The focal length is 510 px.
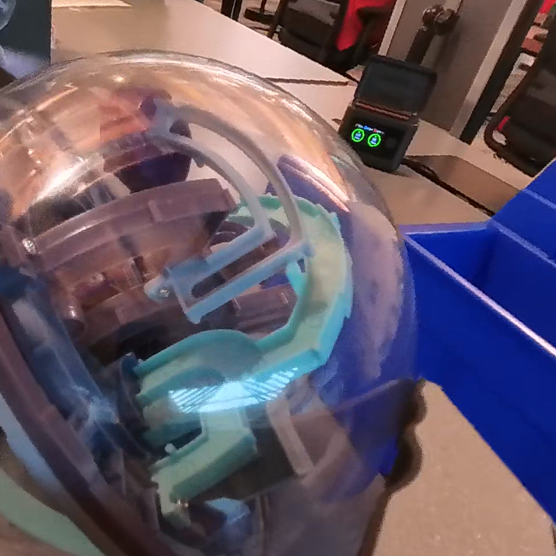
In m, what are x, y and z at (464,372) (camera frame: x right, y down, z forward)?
(0.067, 0.039, 0.214)

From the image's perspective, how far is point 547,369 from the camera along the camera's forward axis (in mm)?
188

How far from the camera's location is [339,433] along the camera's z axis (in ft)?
0.357

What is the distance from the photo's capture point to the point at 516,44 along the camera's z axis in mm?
913

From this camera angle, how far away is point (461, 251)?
0.423m

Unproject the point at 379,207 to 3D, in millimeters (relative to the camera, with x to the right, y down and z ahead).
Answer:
(22, -15, 145)

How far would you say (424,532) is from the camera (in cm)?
8.2

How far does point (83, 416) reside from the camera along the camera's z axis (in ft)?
0.277

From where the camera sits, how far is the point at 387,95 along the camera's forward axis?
676 millimetres

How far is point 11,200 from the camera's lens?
0.105 m

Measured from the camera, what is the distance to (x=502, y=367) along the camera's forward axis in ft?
0.659

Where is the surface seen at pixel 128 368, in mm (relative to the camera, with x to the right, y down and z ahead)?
(-29, 17, 95)
